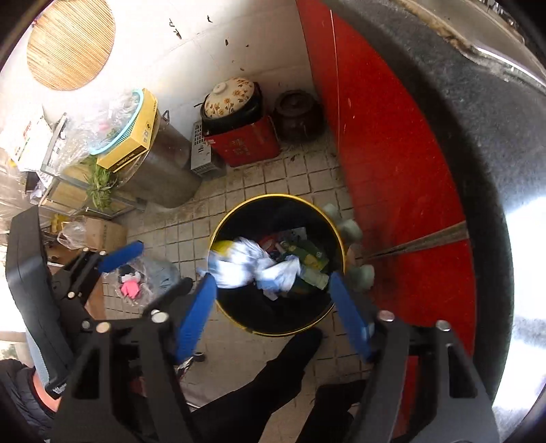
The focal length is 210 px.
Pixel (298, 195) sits 0.88 m from the camera.
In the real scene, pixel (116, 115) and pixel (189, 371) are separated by 1.18 m, point to point.
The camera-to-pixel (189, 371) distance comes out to 0.81 m.
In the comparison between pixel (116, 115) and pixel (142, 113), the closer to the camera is pixel (116, 115).
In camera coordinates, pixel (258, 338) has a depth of 0.77 m.
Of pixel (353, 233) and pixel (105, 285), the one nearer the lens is pixel (353, 233).
